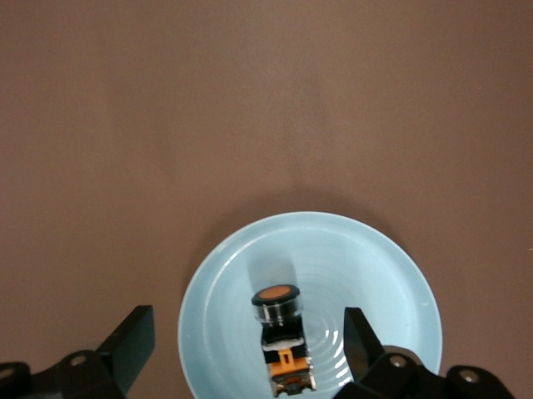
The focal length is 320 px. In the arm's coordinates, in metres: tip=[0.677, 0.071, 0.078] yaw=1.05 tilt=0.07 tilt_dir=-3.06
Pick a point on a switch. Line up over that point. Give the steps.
Switch: at (278, 333)
Going straight down, the gripper lands at: (259, 281)
Error right in the image ≈ 0.014 m
Error up in the image ≈ -0.027 m
Image right, in the arm's axes = (cos(yaw), sin(yaw)) = (cos(1.05), sin(1.05)) = (0.498, 0.867)
Image up, in the arm's axes = (-sin(yaw), cos(yaw)) = (-0.867, 0.498)
Move = error right × image right + error up × image up = 0.014 × (0.498, 0.867) + (-0.027) × (-0.867, 0.498) = (0.030, -0.001) m
Goal = tip + move = (0.677, 0.071) + (0.030, -0.001) = (0.707, 0.070) m
Distance to move = √(0.030² + (-0.001)²) = 0.030 m
Lined up already (within 0.02 m)? 0.030 ≥ 0.02, so no
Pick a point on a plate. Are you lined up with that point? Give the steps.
Plate: at (216, 333)
Going straight down, the gripper lands at: (259, 281)
Error right in the image ≈ -0.033 m
Error up in the image ≈ -0.041 m
Image right, in the arm's axes = (cos(yaw), sin(yaw)) = (cos(1.05), sin(1.05)) = (0.498, 0.867)
Image up, in the arm's axes = (-sin(yaw), cos(yaw)) = (-0.867, 0.498)
Move = error right × image right + error up × image up = -0.033 × (0.498, 0.867) + (-0.041) × (-0.867, 0.498) = (0.019, -0.049) m
Goal = tip + move = (0.677, 0.071) + (0.019, -0.049) = (0.696, 0.022) m
Distance to move = √(0.019² + (-0.049)²) = 0.053 m
Lined up (within 0.02 m)? 0.053 ≥ 0.02, so no
